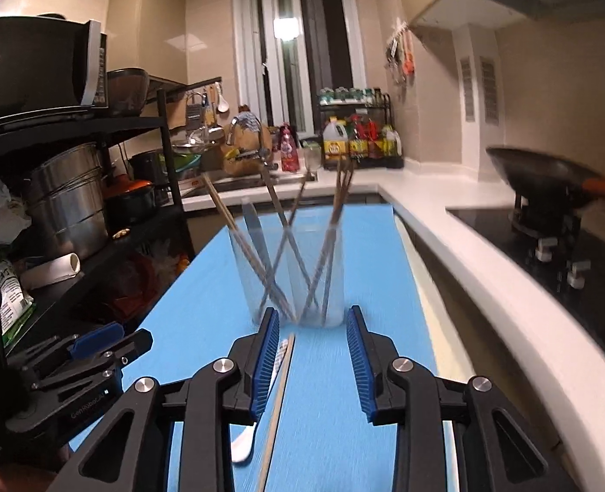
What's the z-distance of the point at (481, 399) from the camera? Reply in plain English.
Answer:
The camera is 5.4cm from the point at (481, 399).
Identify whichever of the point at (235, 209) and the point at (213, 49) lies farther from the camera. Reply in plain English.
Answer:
I'd go with the point at (213, 49).
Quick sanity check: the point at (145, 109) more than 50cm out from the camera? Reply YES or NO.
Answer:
YES.
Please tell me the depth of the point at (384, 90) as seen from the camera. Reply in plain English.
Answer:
The depth is 131.8cm.
